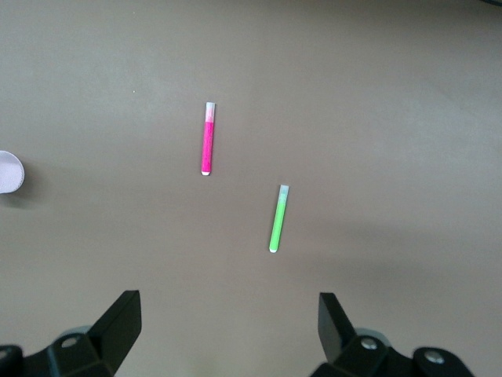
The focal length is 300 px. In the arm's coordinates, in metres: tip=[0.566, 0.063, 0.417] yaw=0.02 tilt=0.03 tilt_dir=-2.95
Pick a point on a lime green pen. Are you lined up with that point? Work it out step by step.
Lime green pen: pixel (283, 192)
Spot straight below the gripper: (252, 194)
Error right in the image ≈ 0.059 m
Error up in the image ≈ 0.003 m
Image right, in the arm's axes = (cos(yaw), sin(yaw)) = (cos(0.02), sin(0.02)) = (1.000, 0.020)
Image up, in the arm's axes = (-sin(yaw), cos(yaw)) = (-0.020, 1.000)
Move = error right × image right + error up × image up = 0.059 × (1.000, 0.020) + 0.003 × (-0.020, 1.000) = (0.059, 0.004) m
Goal = tip + move = (0.566, 0.063) + (0.059, 0.004) = (0.625, 0.067) m
Distance to move = √(0.059² + 0.004²) = 0.059 m
Lined up (within 0.02 m)? 0.059 ≥ 0.02, so no
